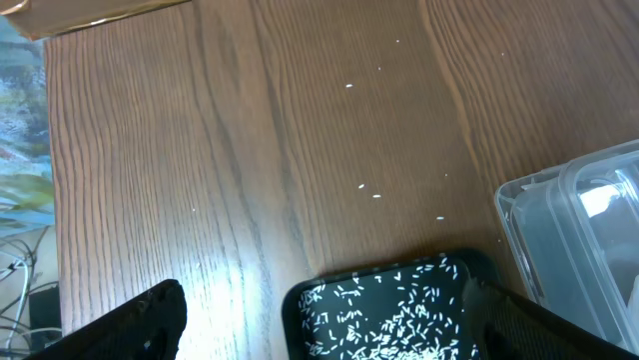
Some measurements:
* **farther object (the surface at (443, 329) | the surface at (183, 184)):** surface at (183, 184)
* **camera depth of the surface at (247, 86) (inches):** 14.6
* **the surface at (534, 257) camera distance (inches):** 11.8
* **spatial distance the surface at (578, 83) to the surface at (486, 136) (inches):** 4.7
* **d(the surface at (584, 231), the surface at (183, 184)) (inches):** 14.0
